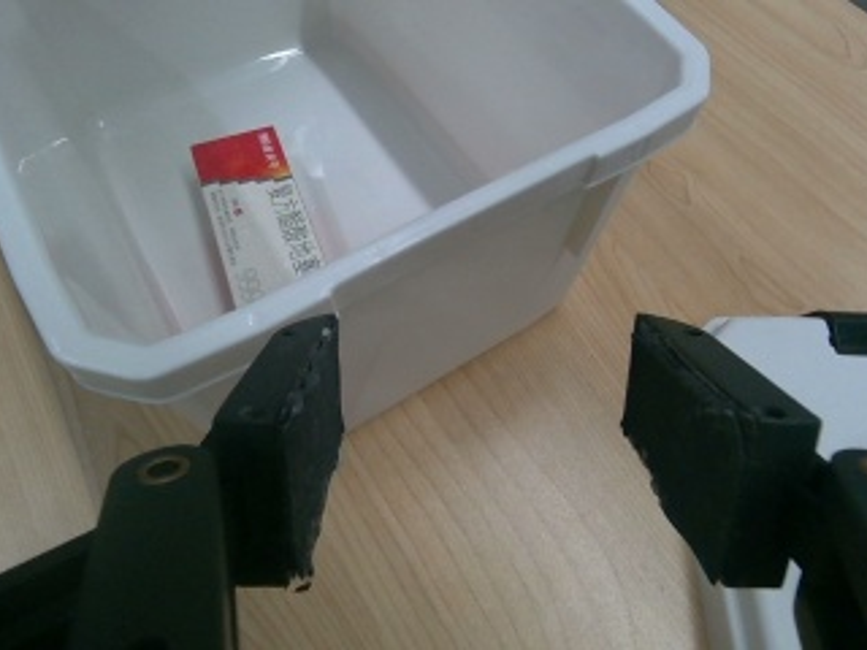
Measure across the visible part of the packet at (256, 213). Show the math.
Physical size ≈ 4.1 cm
Endpoints: (211, 227), (302, 200)
Apparent size = sqrt((302 - 211)^2 + (227 - 200)^2) = 95 px
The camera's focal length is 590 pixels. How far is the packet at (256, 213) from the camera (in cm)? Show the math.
Depth = focal length * physical size / apparent size = 590 * 4.1 / 95 = 25.5 cm
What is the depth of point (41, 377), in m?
0.246
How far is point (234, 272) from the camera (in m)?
0.243
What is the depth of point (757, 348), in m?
0.234
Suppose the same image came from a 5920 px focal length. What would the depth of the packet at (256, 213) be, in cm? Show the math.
Depth = focal length * physical size / apparent size = 5920 * 4.1 / 95 = 255.5 cm
